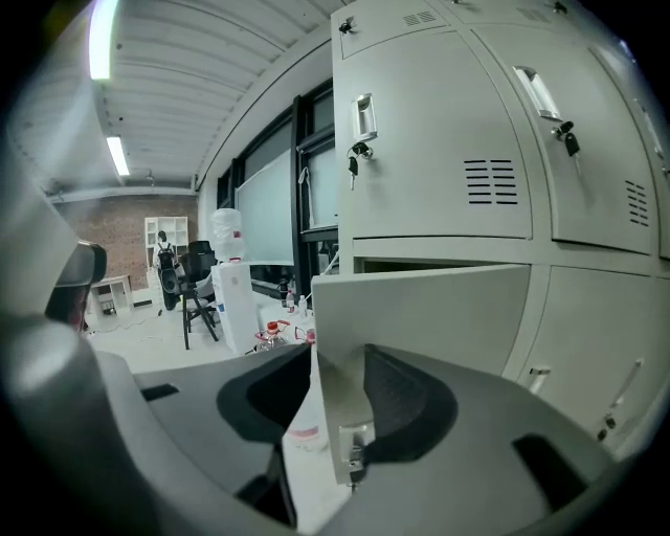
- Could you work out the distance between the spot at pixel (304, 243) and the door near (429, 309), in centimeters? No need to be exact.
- Somewhere around 138 centimeters.
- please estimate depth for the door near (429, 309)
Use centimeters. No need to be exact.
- Approximately 10 centimeters.
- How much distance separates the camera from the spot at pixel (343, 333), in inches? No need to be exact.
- It's roughly 4 inches from the lens.
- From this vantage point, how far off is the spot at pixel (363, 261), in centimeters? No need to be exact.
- Its depth is about 28 centimeters.
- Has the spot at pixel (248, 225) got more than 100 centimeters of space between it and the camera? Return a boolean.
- True
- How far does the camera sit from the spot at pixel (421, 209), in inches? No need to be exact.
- Estimated at 8 inches.
